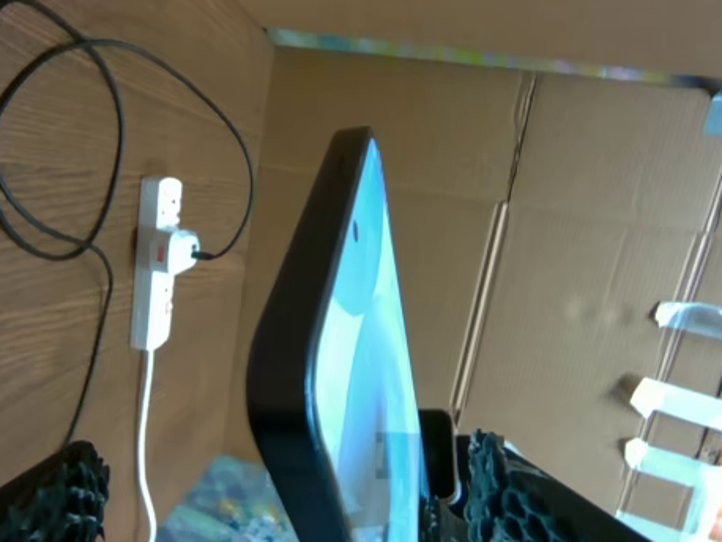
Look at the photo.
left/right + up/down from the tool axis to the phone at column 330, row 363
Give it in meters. 0.006 right, then 0.034 up
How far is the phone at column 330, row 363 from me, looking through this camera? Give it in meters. 0.066
